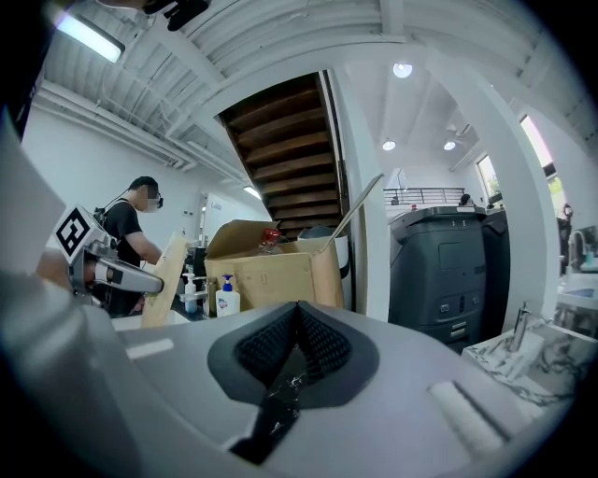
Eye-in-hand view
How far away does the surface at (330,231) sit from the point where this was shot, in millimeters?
1311mm.
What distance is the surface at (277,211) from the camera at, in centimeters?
251.0cm.
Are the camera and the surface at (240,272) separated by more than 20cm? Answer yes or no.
Yes.
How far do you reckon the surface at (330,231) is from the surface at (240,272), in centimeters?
99.8cm.
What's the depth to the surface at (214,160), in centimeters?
195.5cm.
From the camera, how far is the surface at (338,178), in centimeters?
173.2cm.
